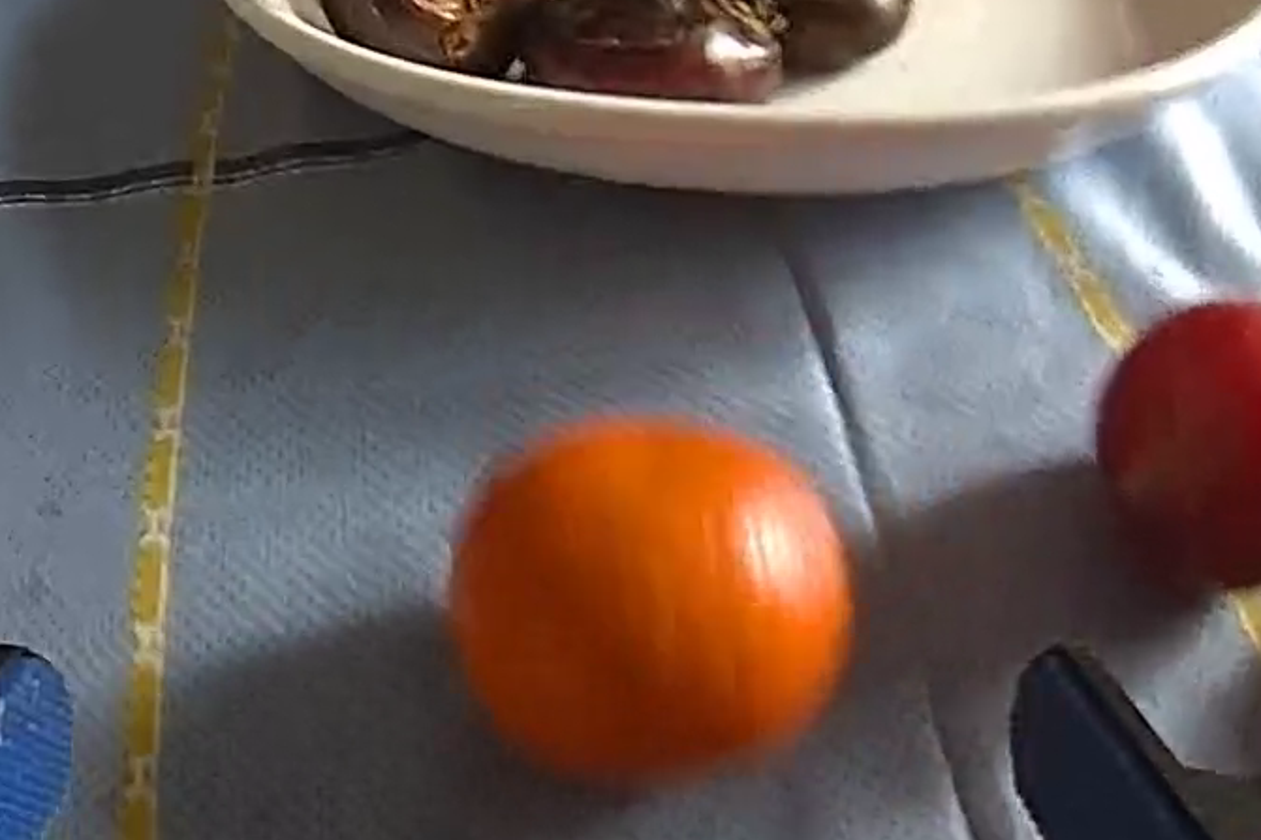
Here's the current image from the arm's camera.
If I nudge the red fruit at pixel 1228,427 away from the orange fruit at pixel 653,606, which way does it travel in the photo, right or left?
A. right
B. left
A.

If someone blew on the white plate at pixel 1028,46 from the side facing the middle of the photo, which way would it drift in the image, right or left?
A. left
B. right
B.

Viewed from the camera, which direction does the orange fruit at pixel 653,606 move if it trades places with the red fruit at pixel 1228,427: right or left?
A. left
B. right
B.

